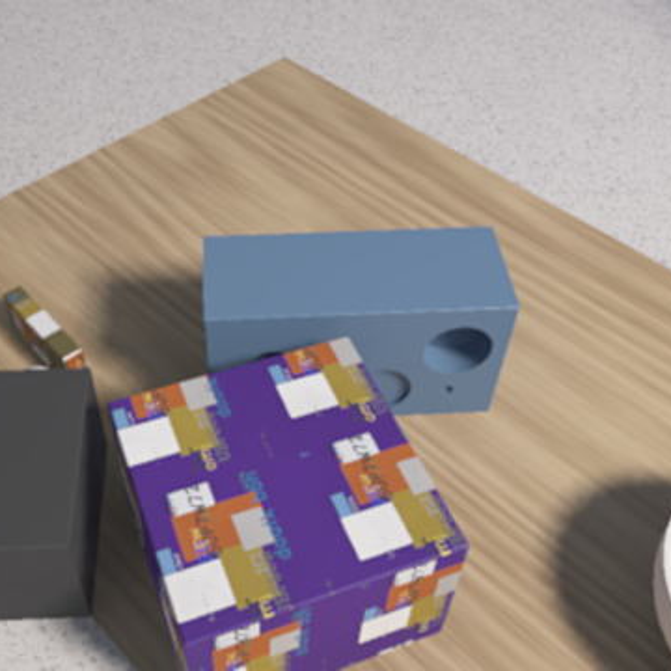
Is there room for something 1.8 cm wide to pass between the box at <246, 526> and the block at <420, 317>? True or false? false
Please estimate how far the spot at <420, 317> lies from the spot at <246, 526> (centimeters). 13.7 cm
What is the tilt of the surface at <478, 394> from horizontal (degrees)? 90°
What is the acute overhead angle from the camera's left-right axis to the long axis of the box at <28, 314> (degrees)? 46°
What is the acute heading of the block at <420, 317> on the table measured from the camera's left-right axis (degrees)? 6°
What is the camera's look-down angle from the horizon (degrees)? 47°
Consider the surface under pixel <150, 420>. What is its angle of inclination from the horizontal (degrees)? 0°
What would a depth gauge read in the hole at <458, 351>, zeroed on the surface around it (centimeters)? 1.7 cm
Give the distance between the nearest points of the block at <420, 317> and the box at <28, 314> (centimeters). 6.7 cm
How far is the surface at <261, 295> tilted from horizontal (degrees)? 0°
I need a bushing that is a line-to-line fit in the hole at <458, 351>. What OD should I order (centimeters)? 3.4 cm
